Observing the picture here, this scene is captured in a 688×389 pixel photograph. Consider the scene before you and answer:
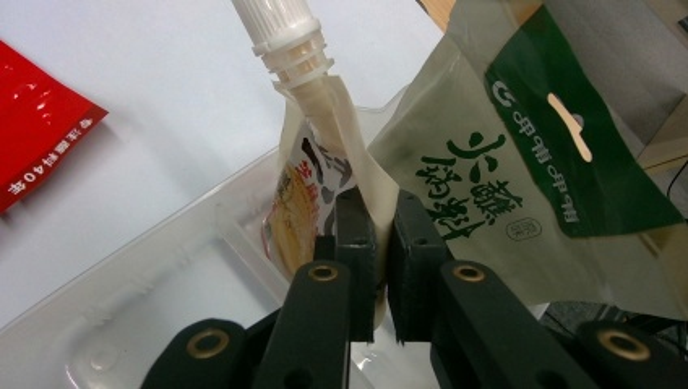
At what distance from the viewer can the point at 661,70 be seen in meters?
1.437

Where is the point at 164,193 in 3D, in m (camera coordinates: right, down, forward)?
(-0.110, 0.000, 0.217)

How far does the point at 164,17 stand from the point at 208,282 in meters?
0.191

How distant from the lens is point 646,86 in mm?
1381

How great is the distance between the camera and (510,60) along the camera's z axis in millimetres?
124

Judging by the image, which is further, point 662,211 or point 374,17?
point 374,17

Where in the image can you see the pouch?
(325, 170)

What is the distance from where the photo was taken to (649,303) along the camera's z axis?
0.357ft

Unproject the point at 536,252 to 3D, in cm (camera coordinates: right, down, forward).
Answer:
(8.4, 2.5, 15.2)

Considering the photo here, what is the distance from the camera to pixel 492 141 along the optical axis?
15.3cm

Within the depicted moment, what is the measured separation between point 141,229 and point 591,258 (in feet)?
0.736

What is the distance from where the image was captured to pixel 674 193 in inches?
46.15

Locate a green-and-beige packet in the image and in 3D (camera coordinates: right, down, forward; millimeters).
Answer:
[537,162], at (76, -12, 137)

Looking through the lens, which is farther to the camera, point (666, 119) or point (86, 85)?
point (666, 119)

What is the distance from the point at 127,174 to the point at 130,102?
0.049 m

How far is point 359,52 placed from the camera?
11.38 inches

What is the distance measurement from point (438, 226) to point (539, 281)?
52 mm

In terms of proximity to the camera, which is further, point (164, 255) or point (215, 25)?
point (215, 25)

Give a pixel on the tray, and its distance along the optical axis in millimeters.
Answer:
(164, 268), 204 millimeters

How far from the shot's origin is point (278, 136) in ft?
0.814
